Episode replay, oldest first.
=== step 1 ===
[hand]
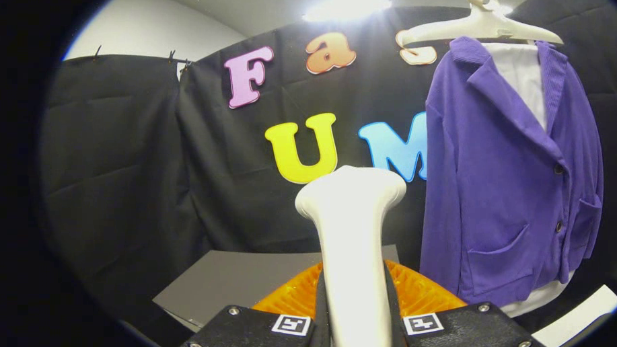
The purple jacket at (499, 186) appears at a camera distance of 24.1 centimeters.
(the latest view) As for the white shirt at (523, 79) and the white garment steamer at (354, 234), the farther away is the white shirt.
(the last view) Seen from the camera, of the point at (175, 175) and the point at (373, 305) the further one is the point at (175, 175).
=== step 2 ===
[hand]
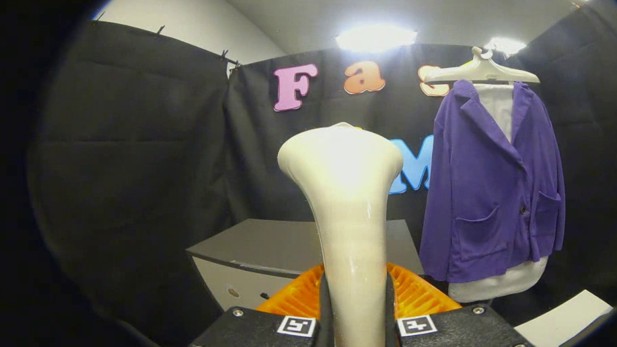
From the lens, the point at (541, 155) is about 32.3 centimeters away.
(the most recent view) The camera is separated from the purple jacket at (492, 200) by 40.0 centimeters.
